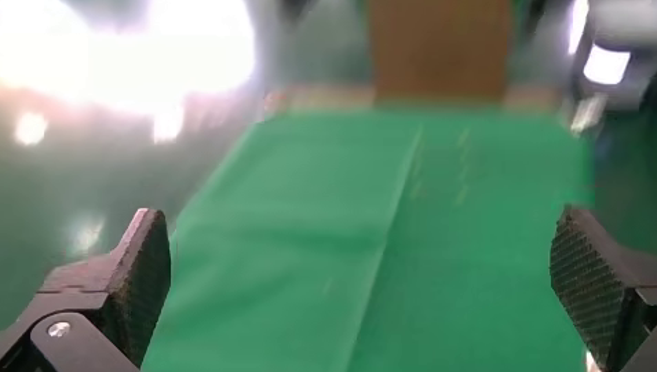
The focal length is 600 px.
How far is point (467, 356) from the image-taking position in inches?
23.71

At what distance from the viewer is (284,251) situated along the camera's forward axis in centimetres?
72.0

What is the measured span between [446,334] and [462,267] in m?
0.093

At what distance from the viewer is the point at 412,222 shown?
0.740 m

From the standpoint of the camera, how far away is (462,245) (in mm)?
708

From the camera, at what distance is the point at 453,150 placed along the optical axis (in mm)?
836

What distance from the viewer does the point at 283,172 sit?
2.706ft

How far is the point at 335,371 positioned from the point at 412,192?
10.81 inches

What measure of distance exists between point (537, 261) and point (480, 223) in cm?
8.2

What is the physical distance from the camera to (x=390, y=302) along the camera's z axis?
2.146 feet

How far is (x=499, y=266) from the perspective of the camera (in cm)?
68.2

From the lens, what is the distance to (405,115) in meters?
0.905

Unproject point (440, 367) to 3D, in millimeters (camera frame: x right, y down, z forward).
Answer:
(111, 180, 593)

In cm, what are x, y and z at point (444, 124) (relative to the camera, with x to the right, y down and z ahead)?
(16.9, -8.9, 88.2)

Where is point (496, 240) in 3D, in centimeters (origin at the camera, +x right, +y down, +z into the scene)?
(19.9, 6.5, 71.2)

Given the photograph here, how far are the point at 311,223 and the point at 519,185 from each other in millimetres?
274
